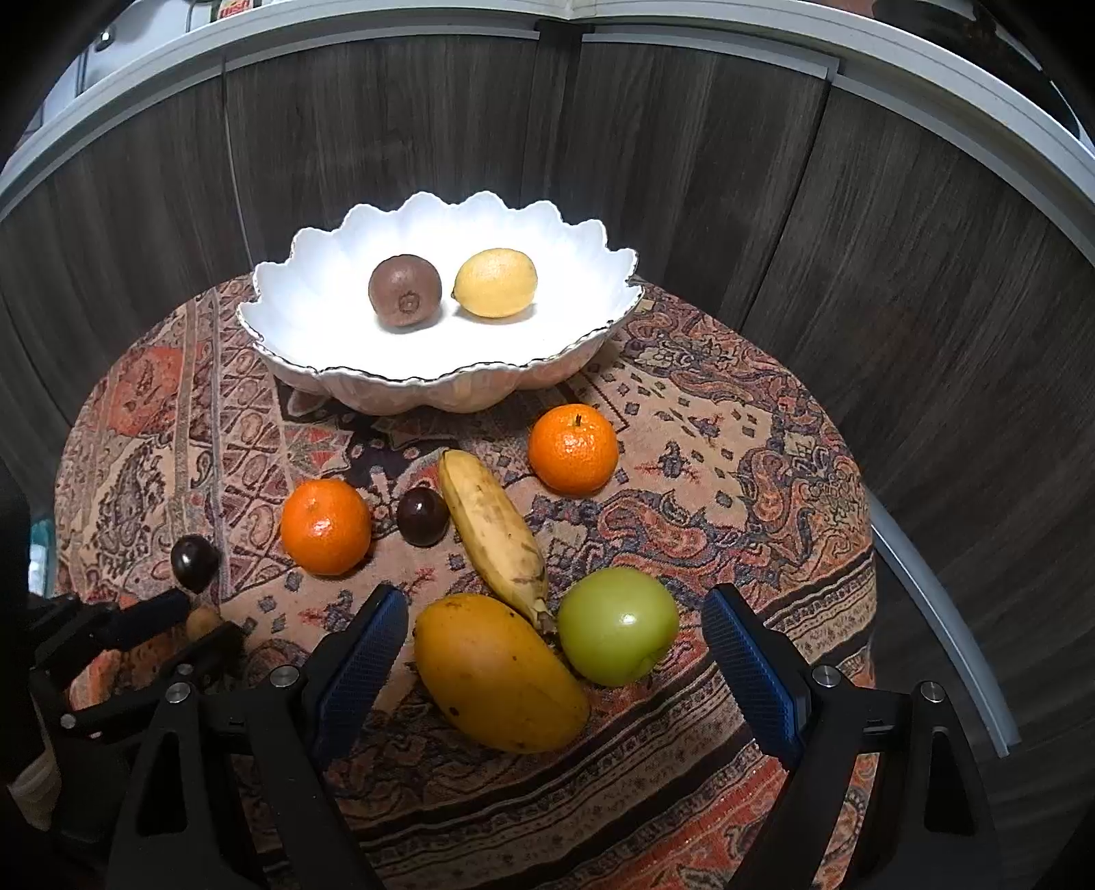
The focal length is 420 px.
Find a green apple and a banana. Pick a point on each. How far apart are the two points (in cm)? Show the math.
Green apple: at (617, 619), depth ≈ 14.8 cm
Banana: at (504, 551), depth ≈ 17.7 cm
Gap in the image plane ≈ 4.9 cm
Depth gap = 17.7 − 14.8 = 2.9 cm
Distance = √(gap in the image plane² + depth gap²) = √(4.9² + 2.9²) = 5.7 cm
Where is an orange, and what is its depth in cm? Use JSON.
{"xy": [325, 517], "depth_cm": 16.6}
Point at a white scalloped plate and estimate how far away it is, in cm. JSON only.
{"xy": [309, 320], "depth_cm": 27.3}
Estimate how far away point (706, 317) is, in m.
0.344
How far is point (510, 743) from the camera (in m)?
0.130
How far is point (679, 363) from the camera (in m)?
0.305
